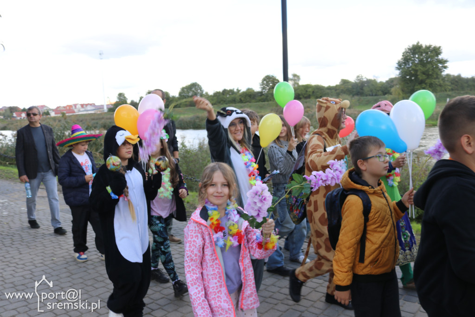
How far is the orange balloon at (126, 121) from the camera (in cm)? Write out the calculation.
Endpoints: (130, 105), (130, 133)
Actual size ~ 29.3 cm
Apparent size = 133 - 105 = 28 px
Focal length ~ 360 px
Distance from the camera = focal length * actual size / apparent size = 360 * 29.3 / 28 = 376.7 cm
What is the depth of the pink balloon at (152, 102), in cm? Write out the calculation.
Endpoints: (138, 106), (164, 106)
Actual size ~ 28.3 cm
Apparent size = 164 - 138 = 26 px
Distance from the camera = focal length * actual size / apparent size = 360 * 28.3 / 26 = 391.8 cm
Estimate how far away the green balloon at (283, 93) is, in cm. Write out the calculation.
Endpoints: (278, 82), (292, 100)
Actual size ~ 29.7 cm
Apparent size = sqrt((292 - 278)**2 + (100 - 82)**2) = 23 px
Distance from the camera = focal length * actual size / apparent size = 360 * 29.7 / 23 = 464.9 cm
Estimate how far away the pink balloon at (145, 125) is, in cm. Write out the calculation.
Endpoints: (157, 110), (140, 138)
Actual size ~ 33.1 cm
Apparent size = sqrt((157 - 140)**2 + (138 - 110)**2) = 33 px
Distance from the camera = focal length * actual size / apparent size = 360 * 33.1 / 33 = 361.1 cm
